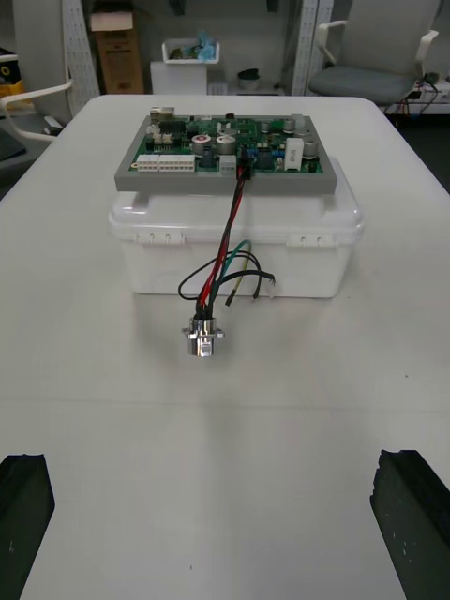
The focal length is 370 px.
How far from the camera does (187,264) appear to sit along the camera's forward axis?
0.386 meters

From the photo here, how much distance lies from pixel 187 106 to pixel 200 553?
3.028 ft

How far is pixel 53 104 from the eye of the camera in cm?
131.1

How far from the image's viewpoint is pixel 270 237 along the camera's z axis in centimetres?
35.4

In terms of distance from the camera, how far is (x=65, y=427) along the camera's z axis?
0.308 metres

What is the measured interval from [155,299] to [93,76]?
265.3cm

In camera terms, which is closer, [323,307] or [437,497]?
[437,497]

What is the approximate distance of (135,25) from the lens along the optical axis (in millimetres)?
2399

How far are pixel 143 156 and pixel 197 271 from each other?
0.407 ft

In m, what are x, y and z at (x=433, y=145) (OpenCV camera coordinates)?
(1.397, -1.011, 2.403)

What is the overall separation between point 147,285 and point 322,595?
310 mm

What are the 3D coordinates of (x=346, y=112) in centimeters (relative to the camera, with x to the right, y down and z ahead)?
(30.8, -46.0, 90.2)

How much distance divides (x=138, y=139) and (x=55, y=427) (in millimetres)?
295

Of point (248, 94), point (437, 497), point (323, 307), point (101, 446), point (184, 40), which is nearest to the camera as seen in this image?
point (437, 497)

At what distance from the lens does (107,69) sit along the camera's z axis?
245.5 cm

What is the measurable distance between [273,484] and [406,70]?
7.776 feet

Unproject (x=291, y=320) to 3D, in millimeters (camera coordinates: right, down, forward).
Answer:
(74, 23, 396)

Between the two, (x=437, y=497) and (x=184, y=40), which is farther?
(x=184, y=40)

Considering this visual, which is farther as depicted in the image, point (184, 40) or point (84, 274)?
point (184, 40)

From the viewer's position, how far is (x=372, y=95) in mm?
1905

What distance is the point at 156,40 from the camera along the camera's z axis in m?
2.589

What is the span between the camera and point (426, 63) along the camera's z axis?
2742 mm

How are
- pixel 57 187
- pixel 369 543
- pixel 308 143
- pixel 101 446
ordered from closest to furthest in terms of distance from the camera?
pixel 369 543, pixel 101 446, pixel 308 143, pixel 57 187
